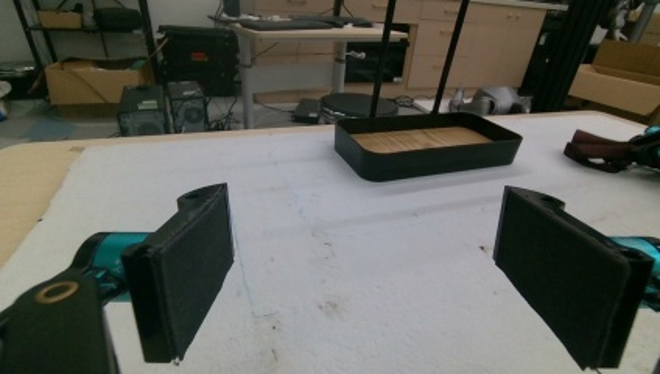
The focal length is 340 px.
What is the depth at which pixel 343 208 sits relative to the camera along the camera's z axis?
290 millimetres

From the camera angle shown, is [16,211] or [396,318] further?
[16,211]

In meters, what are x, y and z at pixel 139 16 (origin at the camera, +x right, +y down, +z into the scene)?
(-1.360, -1.216, 2.387)

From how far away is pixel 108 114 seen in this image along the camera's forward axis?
2214mm

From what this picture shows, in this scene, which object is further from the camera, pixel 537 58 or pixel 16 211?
pixel 537 58

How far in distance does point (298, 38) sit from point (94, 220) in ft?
4.10

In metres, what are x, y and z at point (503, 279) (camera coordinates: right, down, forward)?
(0.117, 0.062, 0.227)

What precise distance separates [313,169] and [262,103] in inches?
96.29

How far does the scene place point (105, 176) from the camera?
1.012ft

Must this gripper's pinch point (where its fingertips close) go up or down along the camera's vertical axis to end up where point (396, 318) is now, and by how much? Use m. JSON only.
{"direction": "down", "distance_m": 0.068}

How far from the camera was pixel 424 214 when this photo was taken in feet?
0.95

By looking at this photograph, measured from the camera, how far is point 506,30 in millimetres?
2788

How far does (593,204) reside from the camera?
0.32 m

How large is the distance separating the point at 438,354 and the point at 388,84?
2765mm

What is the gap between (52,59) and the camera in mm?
2523

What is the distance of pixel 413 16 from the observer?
252.6cm

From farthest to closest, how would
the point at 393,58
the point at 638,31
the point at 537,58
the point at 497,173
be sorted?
the point at 537,58, the point at 393,58, the point at 638,31, the point at 497,173

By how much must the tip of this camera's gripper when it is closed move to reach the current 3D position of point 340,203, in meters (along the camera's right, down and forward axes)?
(-0.001, 0.007, 0.182)

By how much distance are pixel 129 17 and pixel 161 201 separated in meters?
2.74

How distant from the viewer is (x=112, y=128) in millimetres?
2038

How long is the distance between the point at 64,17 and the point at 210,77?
98.8 cm

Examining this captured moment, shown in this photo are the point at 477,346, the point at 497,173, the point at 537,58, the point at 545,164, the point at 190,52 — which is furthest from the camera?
the point at 537,58

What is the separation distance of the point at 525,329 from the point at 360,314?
3.76 inches

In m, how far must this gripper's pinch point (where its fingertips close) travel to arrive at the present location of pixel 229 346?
0.11

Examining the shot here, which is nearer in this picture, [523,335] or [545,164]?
[523,335]

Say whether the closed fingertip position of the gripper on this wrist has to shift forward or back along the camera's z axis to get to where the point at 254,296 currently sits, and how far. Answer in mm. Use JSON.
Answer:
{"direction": "forward", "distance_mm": 89}

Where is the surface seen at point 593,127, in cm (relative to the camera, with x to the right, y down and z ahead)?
(42.4, -9.7, 53.9)
